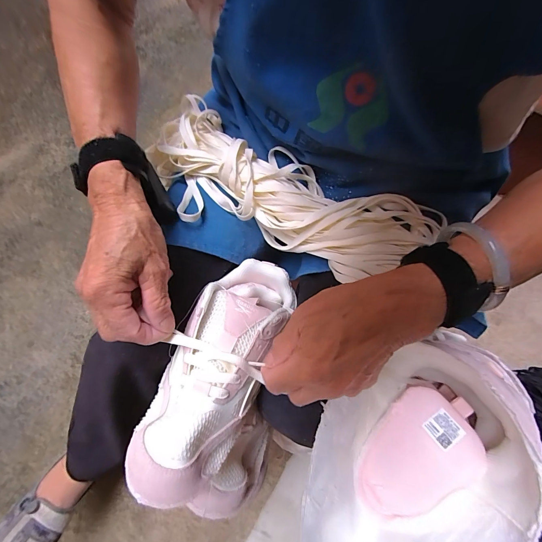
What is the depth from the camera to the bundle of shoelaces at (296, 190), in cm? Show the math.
Edges: (152, 144), (400, 264)
Physical span across the line of sight ≈ 29.6 cm
Span in pixels = √((400 − 152)² + (264 − 144)²) = 276 px
Focal length ≈ 300 px
Depth = focal length × physical span / span in pixels = 300 × 29.6 / 276 = 32.2 cm
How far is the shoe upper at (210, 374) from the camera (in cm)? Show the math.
Edges: (248, 259), (199, 516)
Physical span across the line of sight ≈ 24.7 cm
Span in pixels = √((248 − 199)² + (516 − 259)²) = 262 px
Depth = focal length × physical span / span in pixels = 300 × 24.7 / 262 = 28.3 cm
